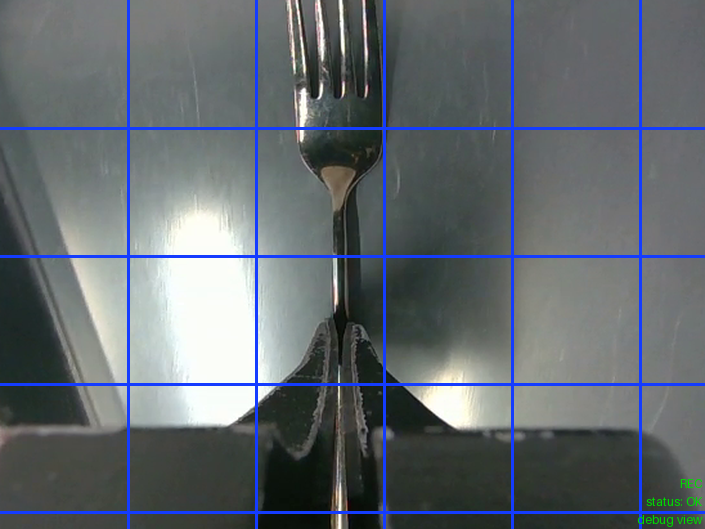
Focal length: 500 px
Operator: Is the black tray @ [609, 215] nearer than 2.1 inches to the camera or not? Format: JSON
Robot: {"estimate": false}
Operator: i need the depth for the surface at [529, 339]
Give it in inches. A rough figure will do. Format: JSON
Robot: {"estimate_in": 6}
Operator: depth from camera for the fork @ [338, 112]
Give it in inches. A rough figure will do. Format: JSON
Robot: {"estimate_in": 5}
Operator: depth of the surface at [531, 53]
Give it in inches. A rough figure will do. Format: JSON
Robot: {"estimate_in": 5}
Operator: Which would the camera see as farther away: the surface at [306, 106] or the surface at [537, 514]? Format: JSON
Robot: {"estimate": "surface at [306, 106]"}
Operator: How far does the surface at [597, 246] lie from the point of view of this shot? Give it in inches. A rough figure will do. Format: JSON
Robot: {"estimate_in": 5}
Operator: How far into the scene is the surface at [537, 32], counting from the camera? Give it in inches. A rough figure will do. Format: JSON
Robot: {"estimate_in": 5}
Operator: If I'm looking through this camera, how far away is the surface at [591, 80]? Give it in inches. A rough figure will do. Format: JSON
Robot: {"estimate_in": 5}
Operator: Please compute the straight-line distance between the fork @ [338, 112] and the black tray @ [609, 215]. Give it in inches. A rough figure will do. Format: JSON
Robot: {"estimate_in": 3}
